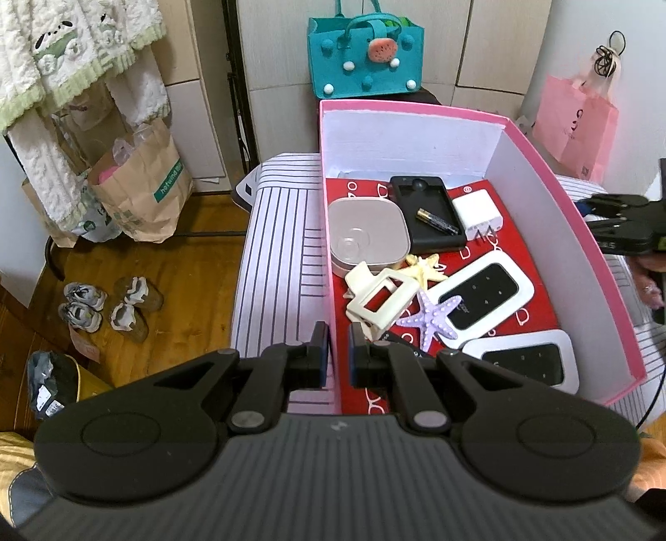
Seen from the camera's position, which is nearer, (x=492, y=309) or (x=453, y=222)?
(x=492, y=309)

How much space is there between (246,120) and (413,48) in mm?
613

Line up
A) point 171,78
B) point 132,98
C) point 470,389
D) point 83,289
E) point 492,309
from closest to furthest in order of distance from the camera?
point 470,389, point 492,309, point 132,98, point 171,78, point 83,289

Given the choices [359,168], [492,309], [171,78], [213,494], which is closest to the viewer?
[213,494]

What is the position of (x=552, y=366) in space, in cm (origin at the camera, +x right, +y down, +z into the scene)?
(17.2, 8.7, 19.0)

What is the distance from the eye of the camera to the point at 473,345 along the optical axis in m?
0.22

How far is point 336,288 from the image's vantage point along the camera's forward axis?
0.840 ft

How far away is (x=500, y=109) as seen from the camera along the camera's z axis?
1032 millimetres

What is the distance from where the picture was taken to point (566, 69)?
28.17 inches

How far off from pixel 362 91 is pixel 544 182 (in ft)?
2.13

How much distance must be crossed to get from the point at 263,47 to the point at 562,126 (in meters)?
0.97

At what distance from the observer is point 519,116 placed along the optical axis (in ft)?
3.47

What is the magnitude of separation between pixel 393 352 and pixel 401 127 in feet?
0.86

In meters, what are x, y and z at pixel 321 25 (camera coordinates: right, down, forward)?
(-0.036, -0.622, 0.669)

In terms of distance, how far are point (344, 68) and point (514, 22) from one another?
690 millimetres

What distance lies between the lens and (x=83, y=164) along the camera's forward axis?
0.94 meters

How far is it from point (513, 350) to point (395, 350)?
16.9cm

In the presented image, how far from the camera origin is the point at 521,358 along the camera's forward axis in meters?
0.20

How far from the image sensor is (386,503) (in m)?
0.04

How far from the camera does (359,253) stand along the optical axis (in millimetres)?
258

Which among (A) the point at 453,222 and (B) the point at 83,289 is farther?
(B) the point at 83,289

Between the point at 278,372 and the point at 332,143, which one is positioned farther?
the point at 332,143

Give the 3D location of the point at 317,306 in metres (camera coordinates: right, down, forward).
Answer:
(-0.015, 0.042, 0.258)
